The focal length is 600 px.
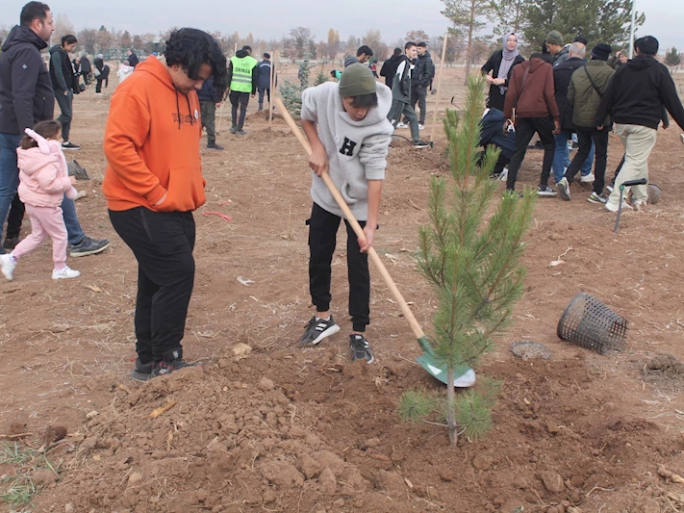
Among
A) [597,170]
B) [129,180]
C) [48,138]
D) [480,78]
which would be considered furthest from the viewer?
[597,170]

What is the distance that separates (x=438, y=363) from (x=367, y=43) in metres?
76.8

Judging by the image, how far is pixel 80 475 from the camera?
268 cm

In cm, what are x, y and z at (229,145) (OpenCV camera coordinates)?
(-225, -221, 1204)

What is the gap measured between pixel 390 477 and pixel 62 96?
9691 mm

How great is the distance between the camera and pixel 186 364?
350 cm

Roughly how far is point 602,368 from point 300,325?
80.5 inches

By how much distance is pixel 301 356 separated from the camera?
3.86m

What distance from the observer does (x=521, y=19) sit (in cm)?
2867

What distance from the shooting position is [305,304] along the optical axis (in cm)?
475

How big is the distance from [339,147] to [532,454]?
75.5 inches

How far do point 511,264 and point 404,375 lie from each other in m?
1.30

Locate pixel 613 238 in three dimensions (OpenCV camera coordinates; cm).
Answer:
(268, -18, 593)

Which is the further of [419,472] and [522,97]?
[522,97]

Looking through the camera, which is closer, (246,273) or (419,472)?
(419,472)

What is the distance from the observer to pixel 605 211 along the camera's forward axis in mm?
7147

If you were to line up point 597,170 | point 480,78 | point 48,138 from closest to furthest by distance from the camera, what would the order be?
point 480,78
point 48,138
point 597,170

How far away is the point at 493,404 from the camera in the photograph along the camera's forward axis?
2.86 meters

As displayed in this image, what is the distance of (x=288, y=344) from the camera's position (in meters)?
4.14

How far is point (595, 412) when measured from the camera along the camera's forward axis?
3176 mm

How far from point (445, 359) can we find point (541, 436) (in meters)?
0.75

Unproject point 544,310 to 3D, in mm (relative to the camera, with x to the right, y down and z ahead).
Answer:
(1543, 410, 4570)

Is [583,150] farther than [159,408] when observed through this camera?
Yes
